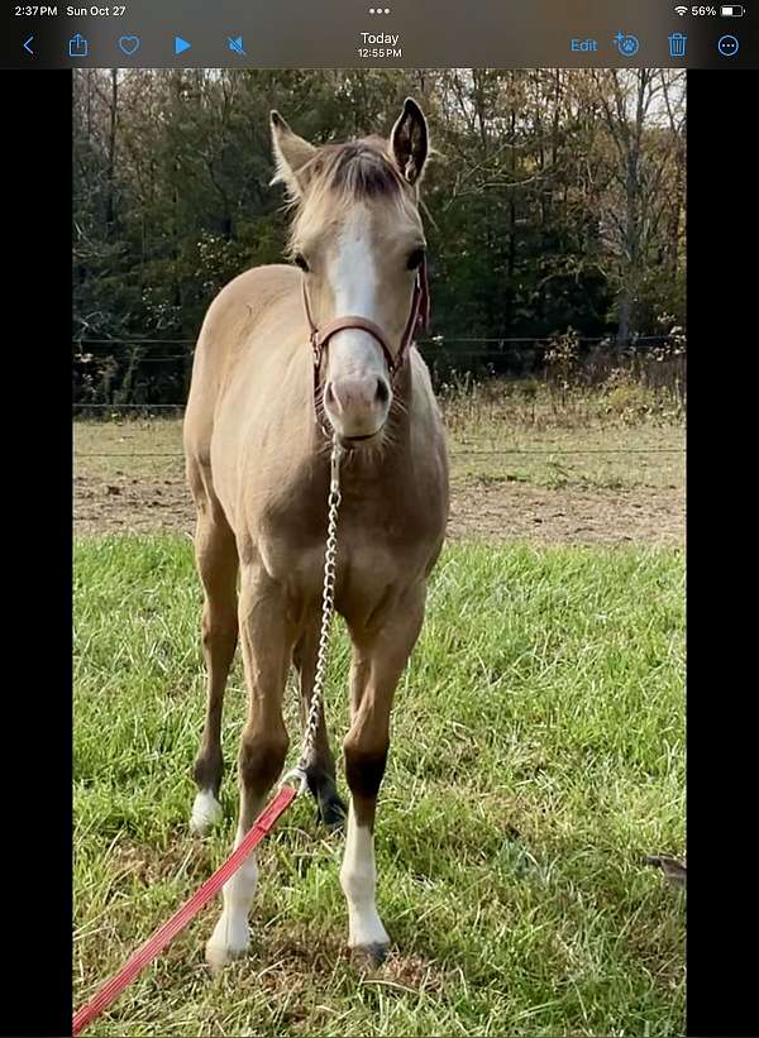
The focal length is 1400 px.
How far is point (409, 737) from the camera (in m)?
3.071
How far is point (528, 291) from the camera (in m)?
2.854
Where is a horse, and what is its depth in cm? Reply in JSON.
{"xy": [285, 491], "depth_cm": 244.4}
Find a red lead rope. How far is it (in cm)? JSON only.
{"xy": [182, 914], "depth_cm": 214.5}
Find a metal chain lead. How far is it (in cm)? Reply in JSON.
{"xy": [325, 620], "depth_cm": 232.7}
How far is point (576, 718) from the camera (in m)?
3.009
